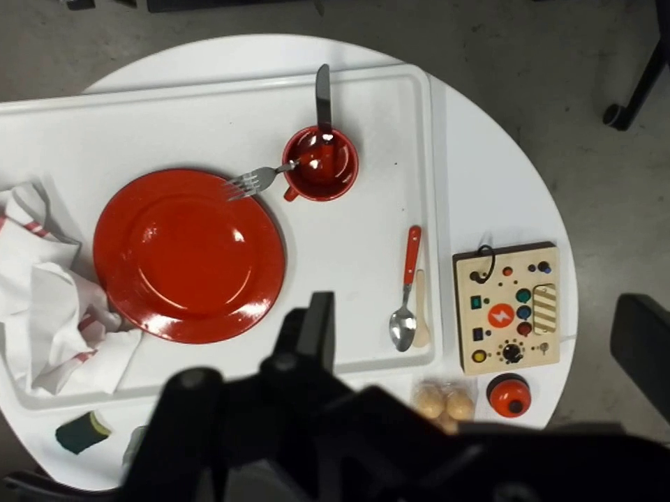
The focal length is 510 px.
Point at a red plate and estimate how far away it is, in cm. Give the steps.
Position in the image: (186, 258)
Edges: (93, 256), (285, 255)
Size in the image = √((285 − 93)² + (256 − 255)²) = 192 px
Real size ≈ 25.8 cm
Distance = focal length × real size ÷ size in the image = 510 × 25.8 ÷ 192 = 68.5 cm
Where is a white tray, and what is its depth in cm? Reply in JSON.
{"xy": [361, 230], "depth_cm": 72.2}
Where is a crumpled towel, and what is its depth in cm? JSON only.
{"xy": [60, 341], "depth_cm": 66.4}
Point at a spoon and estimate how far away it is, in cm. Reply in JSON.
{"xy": [403, 328], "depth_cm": 75.8}
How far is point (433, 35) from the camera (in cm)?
132.6
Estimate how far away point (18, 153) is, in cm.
66.0
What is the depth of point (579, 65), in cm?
137.2
